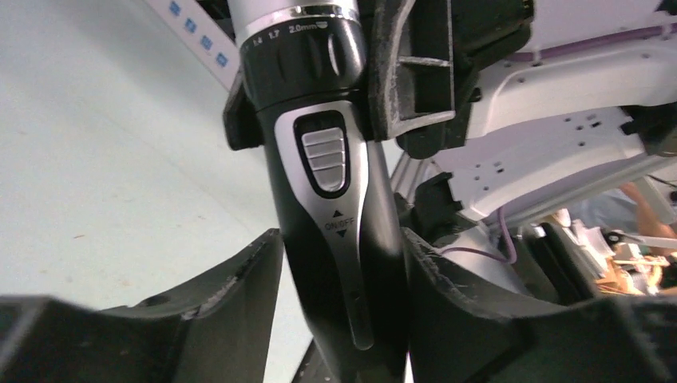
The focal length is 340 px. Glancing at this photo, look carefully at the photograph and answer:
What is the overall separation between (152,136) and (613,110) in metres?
0.49

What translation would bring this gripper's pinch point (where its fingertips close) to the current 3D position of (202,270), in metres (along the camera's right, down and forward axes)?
(-0.139, 0.062, 0.199)

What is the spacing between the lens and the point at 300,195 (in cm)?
10.0

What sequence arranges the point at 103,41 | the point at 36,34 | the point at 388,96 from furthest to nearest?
the point at 103,41 → the point at 36,34 → the point at 388,96

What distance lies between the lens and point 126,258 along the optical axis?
309 mm

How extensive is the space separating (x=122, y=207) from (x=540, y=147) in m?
0.45

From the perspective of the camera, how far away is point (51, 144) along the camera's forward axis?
1.025 feet

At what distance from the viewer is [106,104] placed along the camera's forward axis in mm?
364

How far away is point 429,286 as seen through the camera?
88 millimetres

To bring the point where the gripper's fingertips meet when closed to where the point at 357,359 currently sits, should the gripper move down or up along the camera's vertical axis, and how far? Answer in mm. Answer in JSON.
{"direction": "down", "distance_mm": 35}

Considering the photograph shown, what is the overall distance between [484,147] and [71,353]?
2.569 feet

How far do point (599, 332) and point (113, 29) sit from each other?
1.741ft

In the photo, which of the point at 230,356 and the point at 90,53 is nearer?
the point at 230,356

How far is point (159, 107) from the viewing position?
1.328 ft

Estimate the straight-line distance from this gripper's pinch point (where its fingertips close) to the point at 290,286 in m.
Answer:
0.28

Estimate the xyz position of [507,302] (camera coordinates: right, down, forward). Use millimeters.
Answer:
(32, 22, 66)

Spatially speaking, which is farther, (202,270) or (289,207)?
(202,270)

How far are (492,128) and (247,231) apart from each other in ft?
0.93

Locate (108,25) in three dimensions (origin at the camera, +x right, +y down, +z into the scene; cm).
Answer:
(-28.2, -20.3, 41.3)

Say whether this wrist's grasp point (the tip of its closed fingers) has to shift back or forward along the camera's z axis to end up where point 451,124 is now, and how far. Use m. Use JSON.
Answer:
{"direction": "forward", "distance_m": 0.137}

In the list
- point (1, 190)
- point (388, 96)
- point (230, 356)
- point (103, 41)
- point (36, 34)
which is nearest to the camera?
point (230, 356)

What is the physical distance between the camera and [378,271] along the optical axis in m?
0.10

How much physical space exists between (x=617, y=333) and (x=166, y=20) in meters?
0.57

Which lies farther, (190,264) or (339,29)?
(190,264)

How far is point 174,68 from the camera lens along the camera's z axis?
0.45m

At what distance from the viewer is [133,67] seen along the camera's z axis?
40.8cm

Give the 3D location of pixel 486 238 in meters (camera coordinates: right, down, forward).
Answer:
(0.330, 0.107, 0.776)
